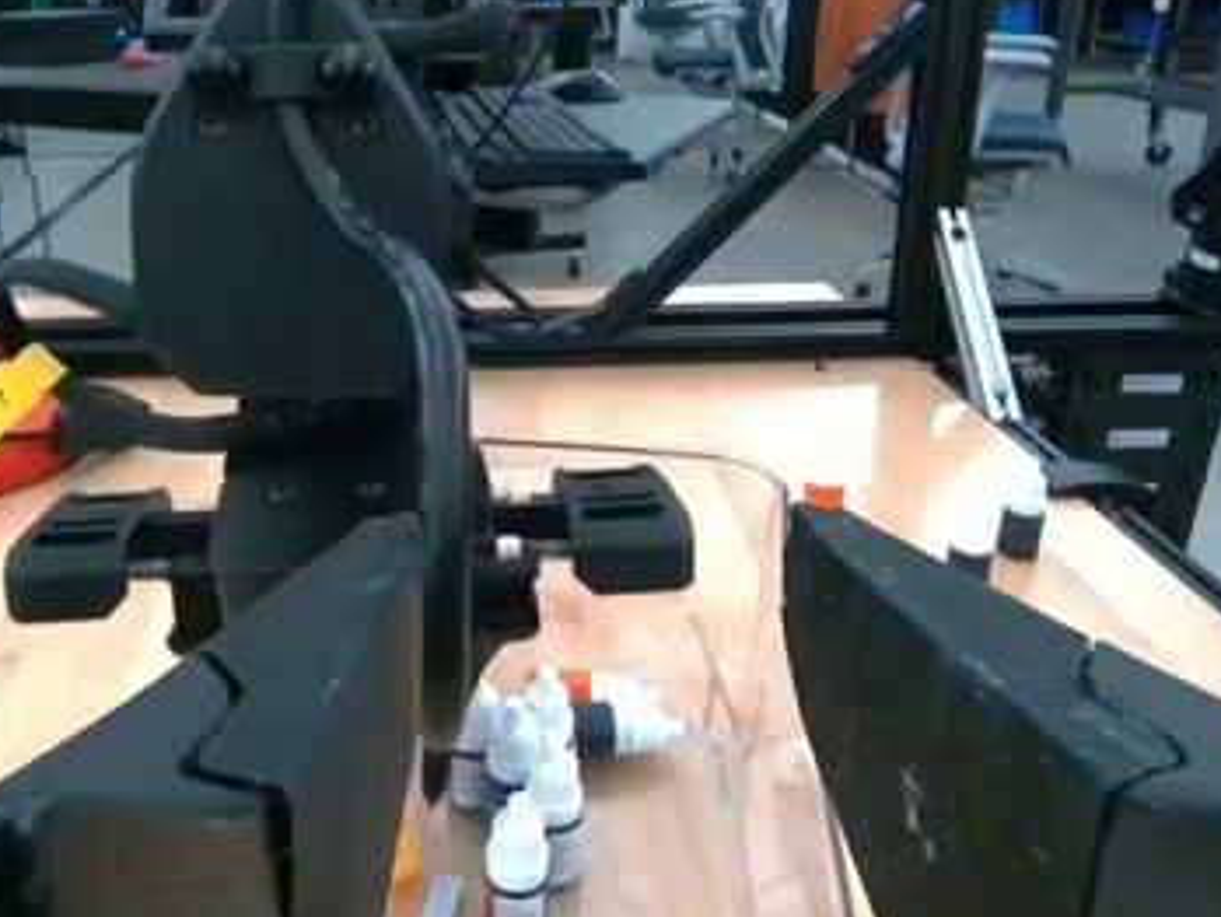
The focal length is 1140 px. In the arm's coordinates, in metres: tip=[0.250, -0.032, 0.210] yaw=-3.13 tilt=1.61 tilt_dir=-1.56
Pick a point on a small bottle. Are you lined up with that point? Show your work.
Small bottle: at (467, 782)
Spot straight below the gripper: below the image
Error right in the image ≈ -0.016 m
Error up in the image ≈ 0.220 m
Image right, in the arm's axes = (cos(yaw), sin(yaw)) = (cos(-3.13), sin(-3.13)) = (-1.000, -0.012)
Image up, in the arm's axes = (-sin(yaw), cos(yaw)) = (0.012, -1.000)
Move = error right × image right + error up × image up = -0.016 × (-1.000, -0.012) + 0.220 × (0.012, -1.000) = (0.019, -0.220) m
New position = tip + move = (0.250, -0.032) + (0.019, -0.220) = (0.269, -0.252) m
Length of the move = √(0.019² + (-0.220)²) = 0.221 m
Lined up (within 0.02 m)? 0.221 ≥ 0.02, so no
